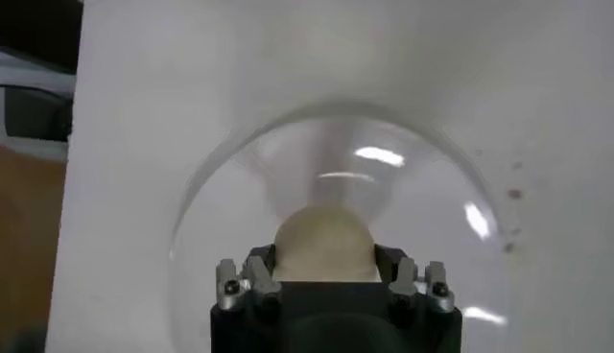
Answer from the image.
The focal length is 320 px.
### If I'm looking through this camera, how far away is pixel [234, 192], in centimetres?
29.0

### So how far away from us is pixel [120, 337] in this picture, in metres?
0.293

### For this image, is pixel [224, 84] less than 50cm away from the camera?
Yes

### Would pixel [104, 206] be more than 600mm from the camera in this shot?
No

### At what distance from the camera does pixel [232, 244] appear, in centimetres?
29.5

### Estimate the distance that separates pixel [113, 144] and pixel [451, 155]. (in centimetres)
33.0

